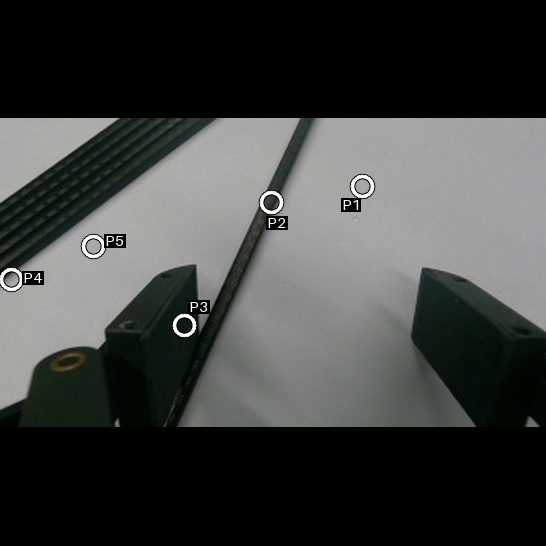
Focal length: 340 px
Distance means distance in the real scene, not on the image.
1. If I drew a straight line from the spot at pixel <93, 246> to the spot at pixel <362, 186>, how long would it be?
around 10.3 cm
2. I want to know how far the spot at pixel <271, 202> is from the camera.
around 13.0 cm
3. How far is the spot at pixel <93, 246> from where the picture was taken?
around 12.2 cm
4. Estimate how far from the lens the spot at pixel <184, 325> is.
around 8.1 cm
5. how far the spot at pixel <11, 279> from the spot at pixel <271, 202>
around 9.4 cm
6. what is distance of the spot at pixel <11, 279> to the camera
around 11.6 cm
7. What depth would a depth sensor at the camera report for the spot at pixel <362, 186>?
around 13.4 cm
